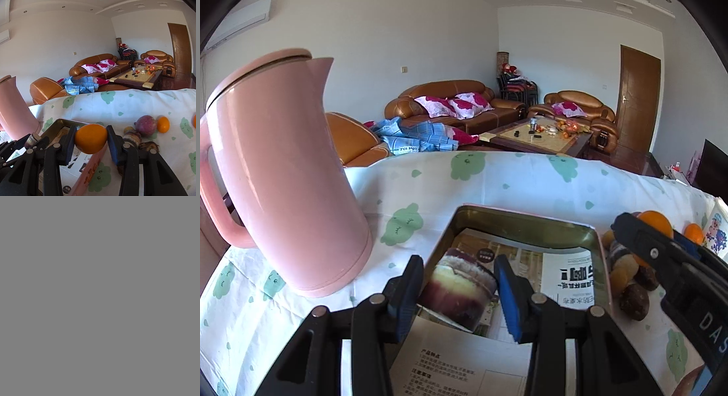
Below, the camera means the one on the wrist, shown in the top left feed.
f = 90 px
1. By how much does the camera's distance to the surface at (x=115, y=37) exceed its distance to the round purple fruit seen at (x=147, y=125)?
The surface at (x=115, y=37) is 354.3 cm farther back.
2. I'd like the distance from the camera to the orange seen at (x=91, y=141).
Looks like 9.1 cm.
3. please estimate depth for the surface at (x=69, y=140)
That's 8.3 cm.
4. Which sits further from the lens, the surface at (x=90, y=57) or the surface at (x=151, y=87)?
The surface at (x=90, y=57) is the more distant one.
